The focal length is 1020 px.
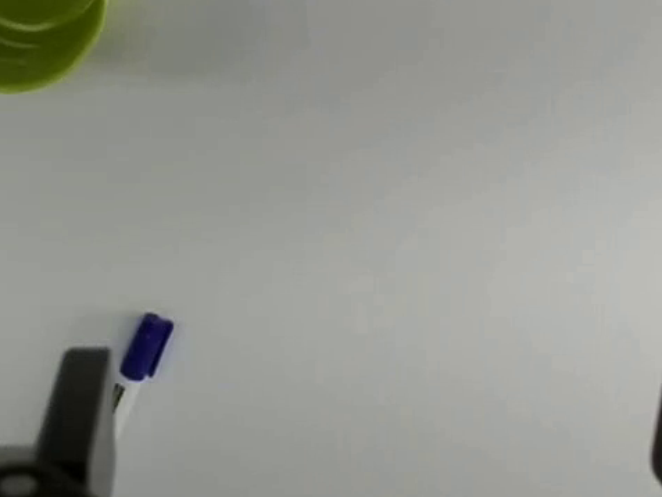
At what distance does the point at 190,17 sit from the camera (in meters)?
0.505

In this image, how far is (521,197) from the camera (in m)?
0.567

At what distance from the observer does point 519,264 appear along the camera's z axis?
1.915ft

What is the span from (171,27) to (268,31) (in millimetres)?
49

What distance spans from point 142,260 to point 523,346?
226 mm

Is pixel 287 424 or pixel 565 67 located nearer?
pixel 565 67

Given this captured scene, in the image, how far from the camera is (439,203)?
56.3cm

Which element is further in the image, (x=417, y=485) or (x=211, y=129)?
(x=417, y=485)

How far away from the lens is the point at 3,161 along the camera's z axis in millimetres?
521

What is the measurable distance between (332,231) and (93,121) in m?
0.142

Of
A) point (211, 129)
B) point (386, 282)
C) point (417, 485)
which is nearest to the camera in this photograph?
point (211, 129)

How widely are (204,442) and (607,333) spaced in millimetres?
242

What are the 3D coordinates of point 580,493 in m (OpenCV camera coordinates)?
(0.153, 0.152, 0.655)

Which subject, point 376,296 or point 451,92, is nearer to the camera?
point 451,92

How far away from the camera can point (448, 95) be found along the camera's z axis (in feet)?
1.766

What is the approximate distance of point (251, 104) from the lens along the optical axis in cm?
52.7

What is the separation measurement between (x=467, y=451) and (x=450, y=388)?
48 millimetres

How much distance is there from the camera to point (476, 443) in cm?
63.1

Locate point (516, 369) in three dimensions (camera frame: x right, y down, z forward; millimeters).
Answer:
(106, 71, 612)

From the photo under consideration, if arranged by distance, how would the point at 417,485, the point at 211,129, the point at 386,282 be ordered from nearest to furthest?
the point at 211,129 < the point at 386,282 < the point at 417,485

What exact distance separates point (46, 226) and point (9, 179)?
33 mm

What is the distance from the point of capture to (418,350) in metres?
0.599

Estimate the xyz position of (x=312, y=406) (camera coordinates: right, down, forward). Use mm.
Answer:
(-12, 94, 607)
